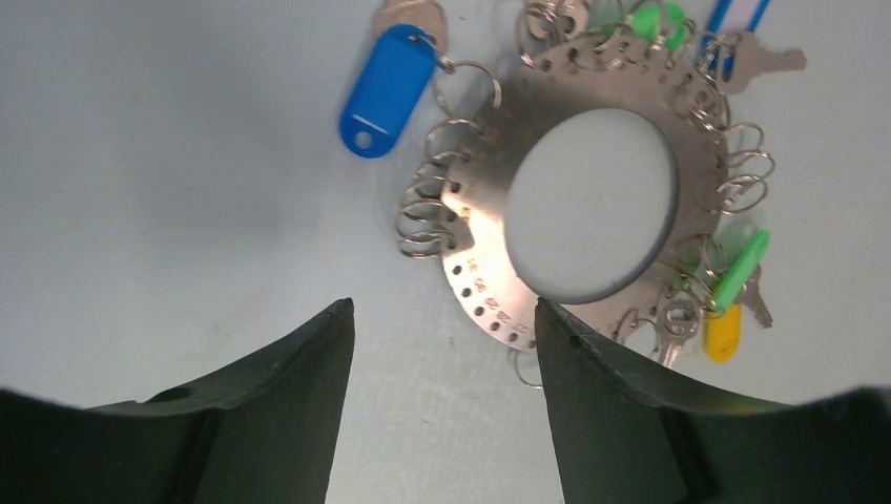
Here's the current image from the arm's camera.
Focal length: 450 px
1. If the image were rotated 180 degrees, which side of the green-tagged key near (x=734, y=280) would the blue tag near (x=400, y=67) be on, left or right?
right
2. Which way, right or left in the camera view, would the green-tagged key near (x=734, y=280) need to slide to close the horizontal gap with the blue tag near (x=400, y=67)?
left
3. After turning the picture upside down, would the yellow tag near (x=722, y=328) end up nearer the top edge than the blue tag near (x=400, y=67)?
yes
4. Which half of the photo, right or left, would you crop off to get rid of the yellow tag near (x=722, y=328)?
right
